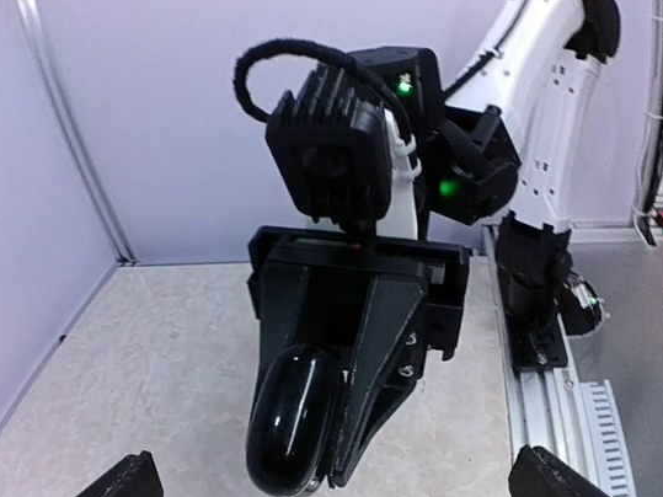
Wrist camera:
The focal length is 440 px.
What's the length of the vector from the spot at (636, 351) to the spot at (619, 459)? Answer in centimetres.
15.9
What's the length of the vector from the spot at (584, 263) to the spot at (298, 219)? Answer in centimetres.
49.0
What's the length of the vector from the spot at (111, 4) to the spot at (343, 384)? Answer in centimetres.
73.4
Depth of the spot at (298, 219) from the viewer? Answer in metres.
0.775
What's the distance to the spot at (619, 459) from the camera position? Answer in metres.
0.339
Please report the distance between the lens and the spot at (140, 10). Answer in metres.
0.586
